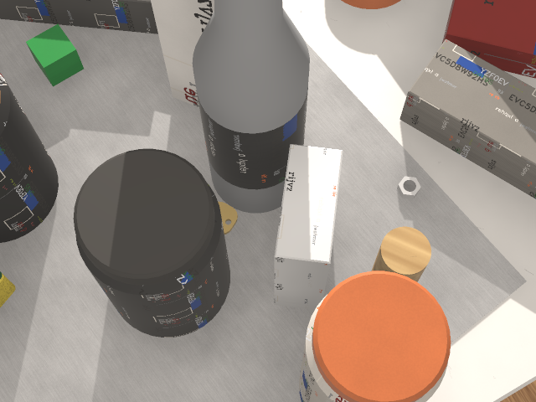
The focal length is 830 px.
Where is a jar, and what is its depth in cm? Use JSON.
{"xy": [375, 342], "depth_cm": 36.8}
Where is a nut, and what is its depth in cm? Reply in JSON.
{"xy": [410, 182], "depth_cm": 54.2}
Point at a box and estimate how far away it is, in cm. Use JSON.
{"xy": [306, 226], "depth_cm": 43.1}
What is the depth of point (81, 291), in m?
0.519
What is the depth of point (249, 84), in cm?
39.7
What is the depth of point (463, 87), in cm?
52.9
